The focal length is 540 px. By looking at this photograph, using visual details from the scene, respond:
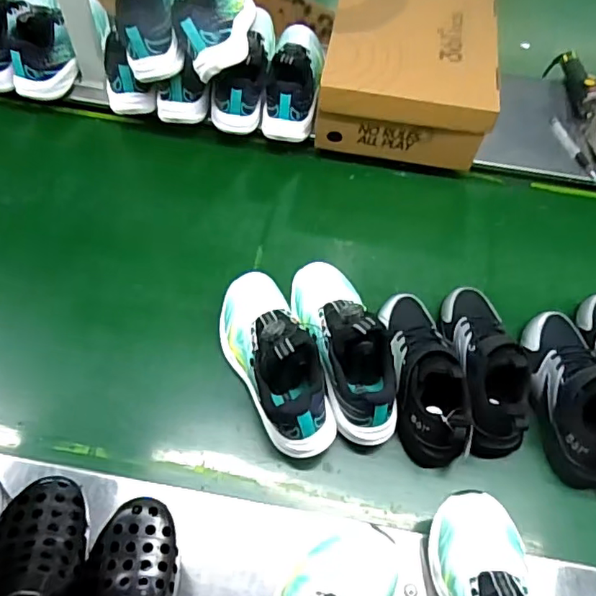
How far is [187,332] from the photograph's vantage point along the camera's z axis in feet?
2.348

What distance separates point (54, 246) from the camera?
0.775m

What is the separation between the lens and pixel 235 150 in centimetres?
93.3

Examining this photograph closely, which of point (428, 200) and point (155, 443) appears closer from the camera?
point (155, 443)

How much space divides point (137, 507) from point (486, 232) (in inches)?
24.48

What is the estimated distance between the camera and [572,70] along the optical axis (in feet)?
3.230

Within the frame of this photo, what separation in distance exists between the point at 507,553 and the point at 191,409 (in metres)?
0.376

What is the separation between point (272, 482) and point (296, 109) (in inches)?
20.80

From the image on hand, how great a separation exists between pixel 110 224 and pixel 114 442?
334 millimetres

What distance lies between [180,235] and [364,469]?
1.377 ft

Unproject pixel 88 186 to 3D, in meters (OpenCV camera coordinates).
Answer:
(-0.332, -0.178, 0.862)

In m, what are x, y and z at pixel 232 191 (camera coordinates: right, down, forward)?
(-0.107, -0.174, 0.881)

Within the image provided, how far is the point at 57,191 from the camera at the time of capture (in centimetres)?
84.0

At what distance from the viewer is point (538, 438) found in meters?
0.662

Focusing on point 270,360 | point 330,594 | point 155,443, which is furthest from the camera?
point 155,443

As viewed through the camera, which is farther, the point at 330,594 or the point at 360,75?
the point at 360,75

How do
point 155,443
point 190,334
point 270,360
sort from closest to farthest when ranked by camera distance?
point 270,360 → point 155,443 → point 190,334

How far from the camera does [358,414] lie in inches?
23.95

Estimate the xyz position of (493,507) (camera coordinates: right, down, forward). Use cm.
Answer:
(19.4, 20.9, 53.9)

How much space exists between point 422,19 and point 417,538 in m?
0.736

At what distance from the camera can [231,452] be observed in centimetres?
63.7

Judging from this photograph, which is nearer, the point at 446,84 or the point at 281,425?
the point at 281,425

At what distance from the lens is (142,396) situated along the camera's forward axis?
675mm
